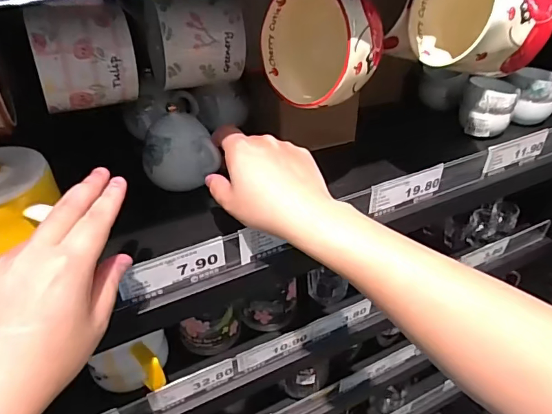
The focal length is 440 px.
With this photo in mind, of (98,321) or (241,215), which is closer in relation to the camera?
(98,321)

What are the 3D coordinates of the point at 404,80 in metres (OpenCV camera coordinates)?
(0.185, -0.182, 0.630)

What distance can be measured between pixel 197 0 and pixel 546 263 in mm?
668

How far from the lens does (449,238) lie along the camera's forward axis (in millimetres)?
650

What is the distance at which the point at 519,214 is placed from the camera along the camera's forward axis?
0.638 m

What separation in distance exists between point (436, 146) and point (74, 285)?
534mm

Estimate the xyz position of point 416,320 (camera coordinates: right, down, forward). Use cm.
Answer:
(9.3, 7.5, 28.8)

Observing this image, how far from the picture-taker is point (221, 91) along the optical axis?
545mm

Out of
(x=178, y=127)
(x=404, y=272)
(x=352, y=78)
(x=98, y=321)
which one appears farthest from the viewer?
(x=178, y=127)

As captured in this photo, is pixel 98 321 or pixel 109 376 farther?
pixel 109 376

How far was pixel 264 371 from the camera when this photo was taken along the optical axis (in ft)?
1.706

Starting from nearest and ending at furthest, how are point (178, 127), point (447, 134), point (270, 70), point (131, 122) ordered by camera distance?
1. point (270, 70)
2. point (178, 127)
3. point (131, 122)
4. point (447, 134)

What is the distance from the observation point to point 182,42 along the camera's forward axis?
1.313ft

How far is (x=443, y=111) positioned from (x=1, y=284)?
1.859 feet

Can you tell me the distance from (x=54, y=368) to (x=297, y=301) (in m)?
0.365

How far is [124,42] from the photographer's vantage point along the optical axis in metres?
0.382

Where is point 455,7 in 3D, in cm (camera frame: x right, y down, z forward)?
(16.2, -18.1, 39.5)

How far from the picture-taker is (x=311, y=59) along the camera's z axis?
415 millimetres

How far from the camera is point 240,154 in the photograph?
353mm

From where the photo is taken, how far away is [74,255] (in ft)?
0.817

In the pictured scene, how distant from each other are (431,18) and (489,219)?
36.8 cm

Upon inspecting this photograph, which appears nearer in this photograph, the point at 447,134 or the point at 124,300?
the point at 124,300

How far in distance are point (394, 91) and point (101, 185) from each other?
473 mm
